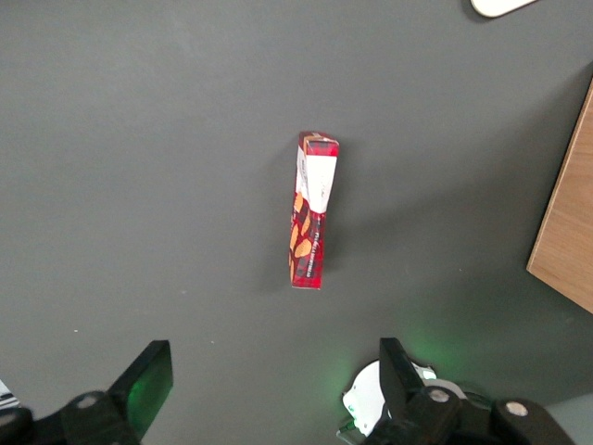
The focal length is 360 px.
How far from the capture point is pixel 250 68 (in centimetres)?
51.0

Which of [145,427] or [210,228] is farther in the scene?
[210,228]

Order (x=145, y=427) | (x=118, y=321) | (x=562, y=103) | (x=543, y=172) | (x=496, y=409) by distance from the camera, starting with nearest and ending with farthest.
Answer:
1. (x=496, y=409)
2. (x=145, y=427)
3. (x=562, y=103)
4. (x=543, y=172)
5. (x=118, y=321)

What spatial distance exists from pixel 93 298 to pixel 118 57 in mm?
396

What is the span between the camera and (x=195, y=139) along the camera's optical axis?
54.0cm

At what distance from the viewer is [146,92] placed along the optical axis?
0.514 m

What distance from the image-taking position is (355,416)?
2.161 ft

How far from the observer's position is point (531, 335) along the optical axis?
69.6 centimetres

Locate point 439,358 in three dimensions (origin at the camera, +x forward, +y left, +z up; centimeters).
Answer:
(70.3, -27.6, -25.8)

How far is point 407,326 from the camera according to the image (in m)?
0.674

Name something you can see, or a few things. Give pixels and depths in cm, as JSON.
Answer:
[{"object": "red cookie box", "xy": [313, 209], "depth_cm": 47.4}]

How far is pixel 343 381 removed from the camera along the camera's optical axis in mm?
711

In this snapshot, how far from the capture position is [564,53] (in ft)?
1.722

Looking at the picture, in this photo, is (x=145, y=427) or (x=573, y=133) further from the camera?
(x=573, y=133)

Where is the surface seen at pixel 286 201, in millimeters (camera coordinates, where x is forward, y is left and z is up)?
(581, 20, 41)

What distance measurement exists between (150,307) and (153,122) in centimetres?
31.7

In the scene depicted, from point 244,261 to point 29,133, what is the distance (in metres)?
0.372

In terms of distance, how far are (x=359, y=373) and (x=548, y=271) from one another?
0.380 meters
